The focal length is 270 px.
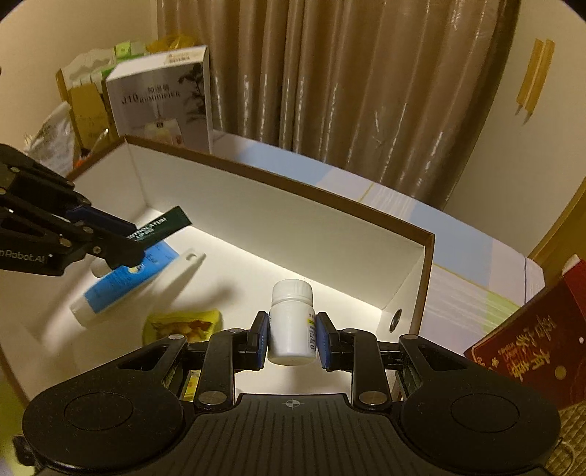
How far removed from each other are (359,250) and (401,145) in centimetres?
115.1

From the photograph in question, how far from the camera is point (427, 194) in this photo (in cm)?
123.8

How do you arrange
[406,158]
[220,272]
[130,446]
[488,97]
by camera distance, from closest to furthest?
1. [130,446]
2. [220,272]
3. [488,97]
4. [406,158]

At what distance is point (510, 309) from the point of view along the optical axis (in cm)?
27.8

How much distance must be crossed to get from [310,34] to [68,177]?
1.153 m

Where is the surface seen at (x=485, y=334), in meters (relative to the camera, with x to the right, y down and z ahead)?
(0.230, 0.096, 0.256)

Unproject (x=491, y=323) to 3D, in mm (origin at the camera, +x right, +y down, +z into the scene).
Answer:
(246, 87, 266)

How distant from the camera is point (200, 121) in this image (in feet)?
1.073

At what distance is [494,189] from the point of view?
0.610 m

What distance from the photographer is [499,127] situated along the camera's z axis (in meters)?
0.638

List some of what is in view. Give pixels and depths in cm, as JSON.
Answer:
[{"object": "blue tube", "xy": [124, 278], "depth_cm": 25.4}, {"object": "yellow sachet", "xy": [182, 323], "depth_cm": 23.7}, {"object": "white pill bottle", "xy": [290, 322], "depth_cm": 12.7}]

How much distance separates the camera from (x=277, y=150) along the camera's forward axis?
0.453 m

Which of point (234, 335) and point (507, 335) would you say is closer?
point (234, 335)

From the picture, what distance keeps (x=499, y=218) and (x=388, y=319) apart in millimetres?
553

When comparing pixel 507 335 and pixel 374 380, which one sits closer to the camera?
pixel 374 380

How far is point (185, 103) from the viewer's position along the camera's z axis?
30.0 centimetres

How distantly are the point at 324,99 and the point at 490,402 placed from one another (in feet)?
4.487

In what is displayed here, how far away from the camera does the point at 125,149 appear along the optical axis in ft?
0.882
